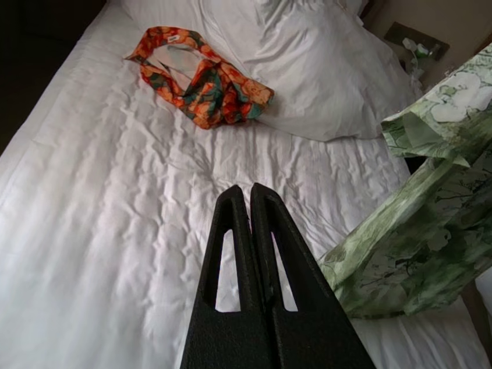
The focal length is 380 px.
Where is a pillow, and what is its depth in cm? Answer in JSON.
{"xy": [306, 64], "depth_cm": 110.2}
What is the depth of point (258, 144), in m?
1.11
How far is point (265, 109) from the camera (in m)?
1.14
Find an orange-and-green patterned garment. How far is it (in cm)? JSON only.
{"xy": [204, 78], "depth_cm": 104.8}
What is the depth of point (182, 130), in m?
1.04
